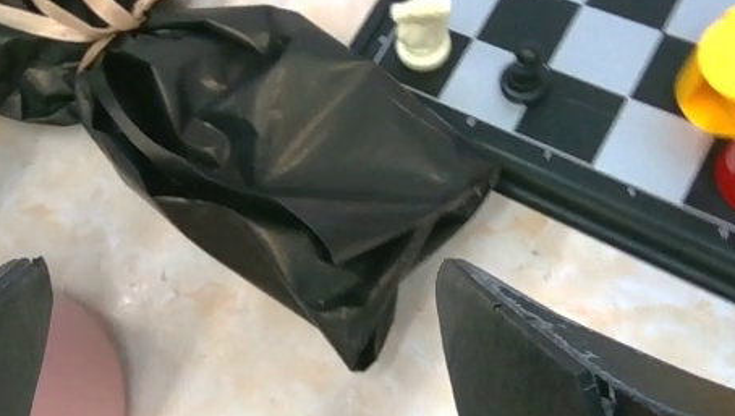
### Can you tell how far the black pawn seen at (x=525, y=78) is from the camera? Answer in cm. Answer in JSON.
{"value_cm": 31.7}

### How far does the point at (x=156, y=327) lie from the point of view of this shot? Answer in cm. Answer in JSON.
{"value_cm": 34.7}

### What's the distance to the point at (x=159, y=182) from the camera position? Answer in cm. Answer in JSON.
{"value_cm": 30.4}

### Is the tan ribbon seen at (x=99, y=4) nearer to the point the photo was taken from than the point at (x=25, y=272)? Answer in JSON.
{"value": false}

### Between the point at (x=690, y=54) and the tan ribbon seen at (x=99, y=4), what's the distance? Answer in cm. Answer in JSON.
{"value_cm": 27.1}

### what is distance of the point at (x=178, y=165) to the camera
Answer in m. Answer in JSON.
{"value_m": 0.296}

